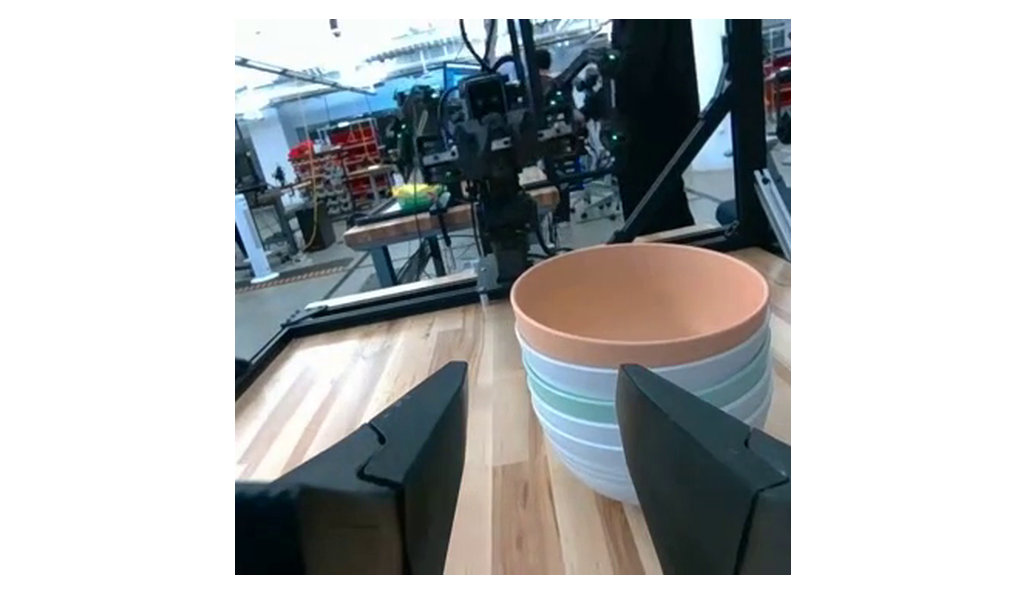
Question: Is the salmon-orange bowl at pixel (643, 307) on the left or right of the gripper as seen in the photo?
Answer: right

